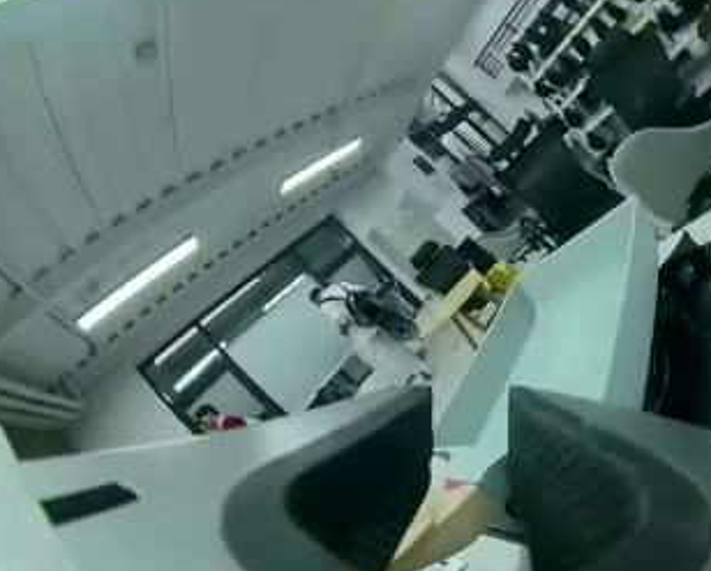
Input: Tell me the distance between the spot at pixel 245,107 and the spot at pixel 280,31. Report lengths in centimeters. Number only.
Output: 70.2
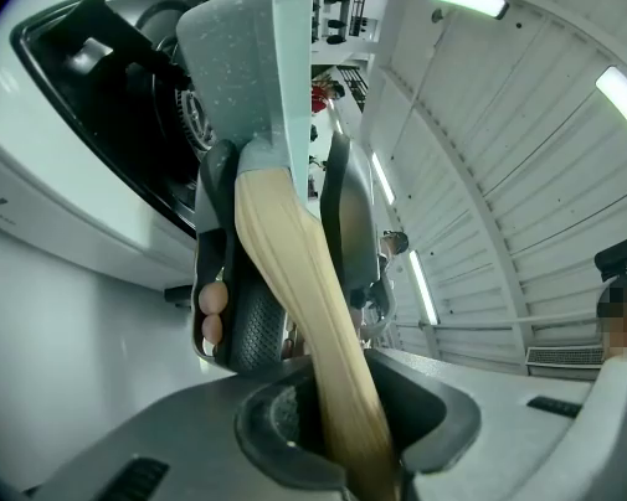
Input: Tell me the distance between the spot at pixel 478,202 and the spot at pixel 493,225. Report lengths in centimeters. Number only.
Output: 28.8
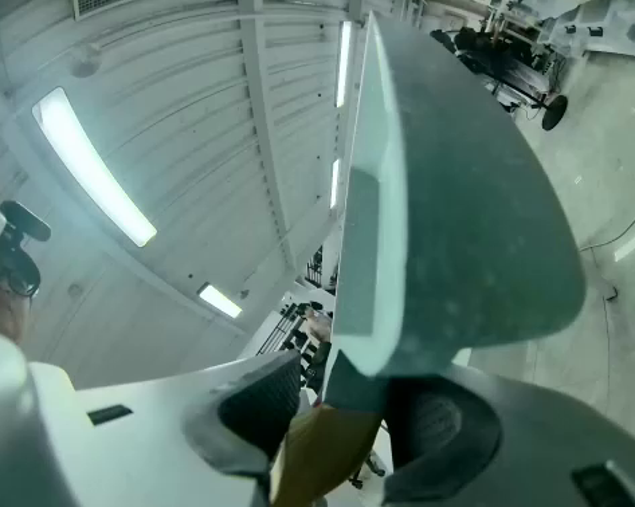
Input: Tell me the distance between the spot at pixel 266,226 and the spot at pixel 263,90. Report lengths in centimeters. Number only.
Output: 199.5
